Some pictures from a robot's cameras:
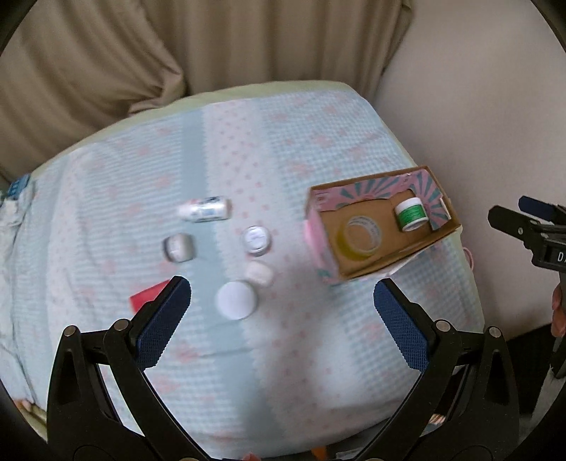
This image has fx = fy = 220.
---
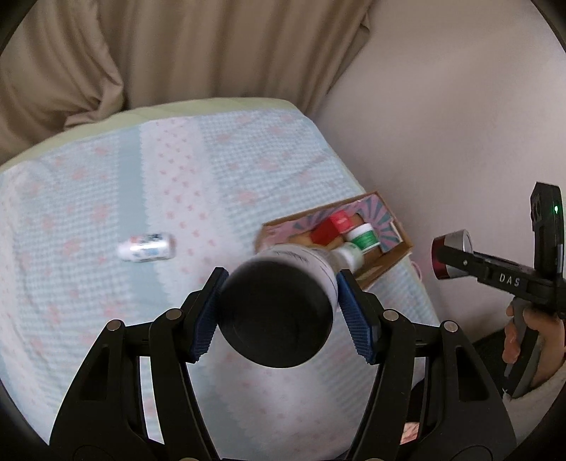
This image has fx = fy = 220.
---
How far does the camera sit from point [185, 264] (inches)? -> Approx. 15.7 inches
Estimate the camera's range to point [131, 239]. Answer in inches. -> Approx. 13.6 inches
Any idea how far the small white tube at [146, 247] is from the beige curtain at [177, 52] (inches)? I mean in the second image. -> Approx. 25.8 inches
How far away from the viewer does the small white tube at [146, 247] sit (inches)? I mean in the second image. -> Approx. 13.8 inches
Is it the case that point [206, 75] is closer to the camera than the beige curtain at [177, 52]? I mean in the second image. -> No
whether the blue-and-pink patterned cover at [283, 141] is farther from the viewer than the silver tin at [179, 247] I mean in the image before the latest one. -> Yes
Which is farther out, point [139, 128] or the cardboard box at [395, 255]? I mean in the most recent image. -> Point [139, 128]
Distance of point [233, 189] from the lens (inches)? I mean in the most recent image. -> Approx. 20.7 inches
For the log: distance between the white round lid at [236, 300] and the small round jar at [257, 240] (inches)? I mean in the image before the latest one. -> Approx. 5.1 inches
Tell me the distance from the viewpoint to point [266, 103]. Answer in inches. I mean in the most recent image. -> Approx. 30.7 inches
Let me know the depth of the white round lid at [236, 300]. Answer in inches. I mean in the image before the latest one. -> Approx. 15.3 inches
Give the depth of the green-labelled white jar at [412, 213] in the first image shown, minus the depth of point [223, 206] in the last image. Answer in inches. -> -2.8 inches
